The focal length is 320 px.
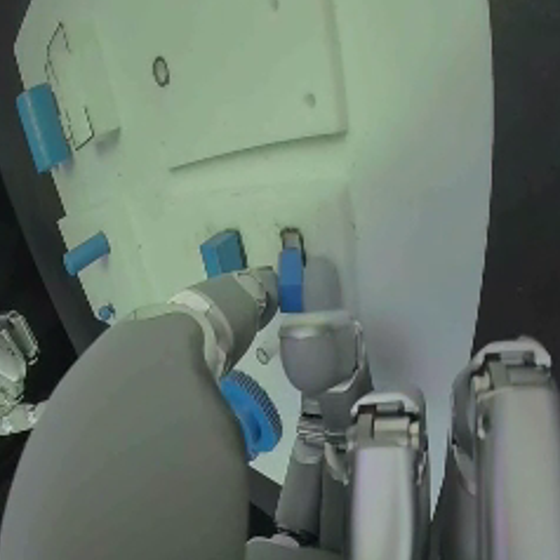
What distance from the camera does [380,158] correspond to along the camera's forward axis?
0.120 m

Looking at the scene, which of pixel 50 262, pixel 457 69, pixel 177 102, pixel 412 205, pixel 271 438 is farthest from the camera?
pixel 50 262

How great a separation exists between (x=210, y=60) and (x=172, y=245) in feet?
0.361

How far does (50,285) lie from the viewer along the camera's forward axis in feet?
1.757

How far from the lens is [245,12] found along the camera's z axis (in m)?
0.119

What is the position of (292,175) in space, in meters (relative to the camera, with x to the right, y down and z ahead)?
(0.006, -0.037, 0.142)

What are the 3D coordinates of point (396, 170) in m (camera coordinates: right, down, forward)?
(0.045, -0.035, 0.119)

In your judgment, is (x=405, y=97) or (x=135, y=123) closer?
(x=405, y=97)

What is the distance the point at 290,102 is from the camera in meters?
0.124

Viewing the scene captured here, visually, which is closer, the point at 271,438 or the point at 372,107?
the point at 372,107

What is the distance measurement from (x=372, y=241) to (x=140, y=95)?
14.9 cm

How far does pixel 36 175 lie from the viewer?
355 millimetres

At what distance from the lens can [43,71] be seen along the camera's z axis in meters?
0.224

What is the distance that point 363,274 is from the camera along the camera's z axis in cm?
14.4

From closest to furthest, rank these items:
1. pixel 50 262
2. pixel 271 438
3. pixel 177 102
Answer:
pixel 177 102 → pixel 271 438 → pixel 50 262

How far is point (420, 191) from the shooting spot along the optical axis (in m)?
0.117

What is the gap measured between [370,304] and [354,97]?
0.073 m

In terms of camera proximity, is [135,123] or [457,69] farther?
[135,123]

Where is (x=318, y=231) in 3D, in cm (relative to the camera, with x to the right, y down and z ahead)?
(1.7, -1.7, 14.1)

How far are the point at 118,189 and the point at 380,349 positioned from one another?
0.690 feet

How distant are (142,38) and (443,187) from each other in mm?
162

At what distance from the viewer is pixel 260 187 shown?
149 millimetres

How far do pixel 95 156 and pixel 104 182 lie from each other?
0.020 m
